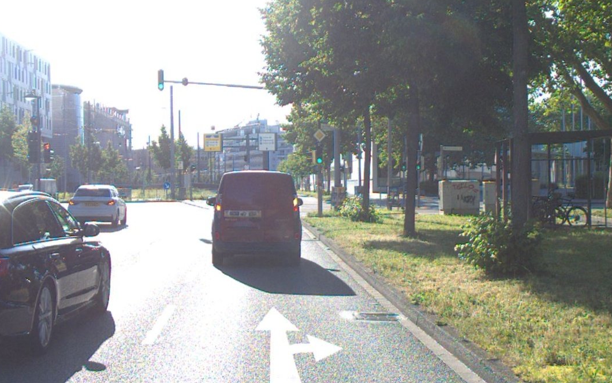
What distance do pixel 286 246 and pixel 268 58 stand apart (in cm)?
1567

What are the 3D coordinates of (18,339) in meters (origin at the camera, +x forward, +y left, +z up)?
(7.75, 2.39, -1.17)

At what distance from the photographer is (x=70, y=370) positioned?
26.7 ft

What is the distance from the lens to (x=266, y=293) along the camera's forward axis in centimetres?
1416

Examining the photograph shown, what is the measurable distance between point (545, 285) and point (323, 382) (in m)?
5.97

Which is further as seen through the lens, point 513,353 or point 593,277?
point 593,277

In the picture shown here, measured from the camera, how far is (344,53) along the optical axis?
81.5 ft

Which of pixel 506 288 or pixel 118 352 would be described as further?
pixel 506 288

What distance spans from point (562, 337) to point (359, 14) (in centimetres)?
1480

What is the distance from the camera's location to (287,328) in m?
10.8

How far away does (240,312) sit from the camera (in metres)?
12.0

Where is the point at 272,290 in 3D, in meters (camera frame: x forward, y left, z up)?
(14.57, 0.52, -1.47)

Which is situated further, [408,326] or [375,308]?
[375,308]

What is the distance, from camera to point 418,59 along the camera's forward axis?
66.6ft

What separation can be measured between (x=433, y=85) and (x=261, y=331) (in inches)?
461

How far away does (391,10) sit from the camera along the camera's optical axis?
21.9 metres

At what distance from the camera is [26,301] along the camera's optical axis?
783 cm

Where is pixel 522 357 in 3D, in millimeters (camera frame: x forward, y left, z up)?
(8032, -1857, -1357)

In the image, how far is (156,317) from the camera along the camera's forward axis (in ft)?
37.3

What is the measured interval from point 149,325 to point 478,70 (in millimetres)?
13701

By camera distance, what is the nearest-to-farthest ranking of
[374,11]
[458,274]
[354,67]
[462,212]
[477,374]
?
[477,374]
[458,274]
[374,11]
[354,67]
[462,212]

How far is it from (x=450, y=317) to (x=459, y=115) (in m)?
11.7

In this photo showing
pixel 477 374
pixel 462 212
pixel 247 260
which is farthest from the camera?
pixel 462 212
